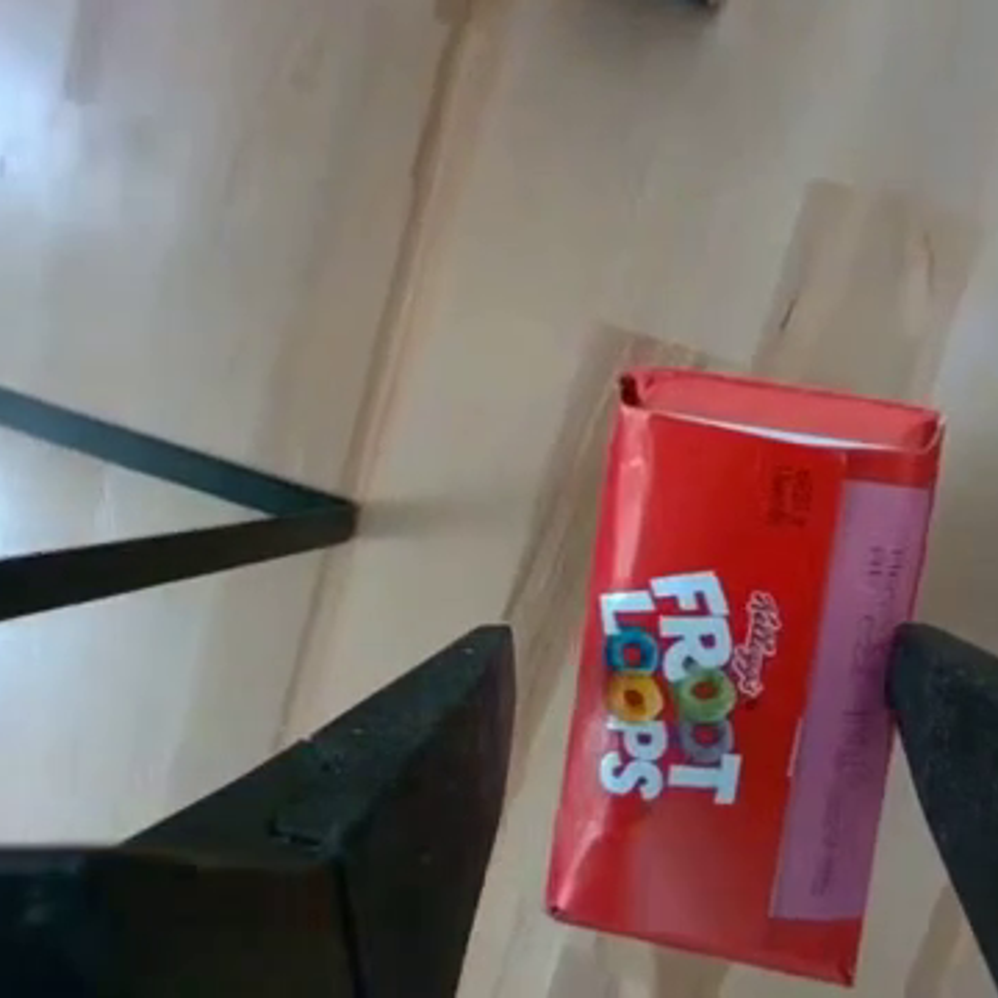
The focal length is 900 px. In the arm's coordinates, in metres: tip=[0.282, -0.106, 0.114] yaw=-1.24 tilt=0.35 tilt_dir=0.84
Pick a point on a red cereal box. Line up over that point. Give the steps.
Red cereal box: at (722, 791)
Going straight down, the gripper lands at: (709, 663)
Offset right in the image ≈ 0.002 m
Offset up in the image ≈ -0.015 m
Image right, in the arm's axes = (cos(yaw), sin(yaw)) = (cos(-1.24), sin(-1.24)) = (0.325, -0.946)
Image up, in the arm's axes = (-sin(yaw), cos(yaw)) = (0.946, 0.325)
Move = offset right · image right + offset up · image up = 0.002 · (0.325, -0.946) + (-0.015) · (0.946, 0.325) = (-0.014, -0.007) m
Goal = tip + move = (0.282, -0.106) + (-0.014, -0.007) = (0.268, -0.113) m
Distance to move = √((-0.014)² + (-0.007)²) = 0.016 m
Lined up before the move (within 0.02 m)? 0.016 < 0.02, so yes
